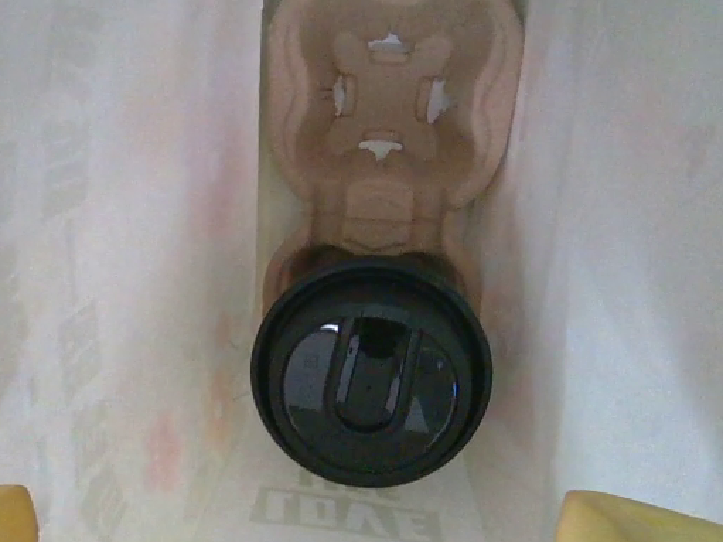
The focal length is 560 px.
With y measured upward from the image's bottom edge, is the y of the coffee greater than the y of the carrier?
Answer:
no
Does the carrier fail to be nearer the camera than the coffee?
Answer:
yes
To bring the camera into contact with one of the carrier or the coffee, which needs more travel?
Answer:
the carrier
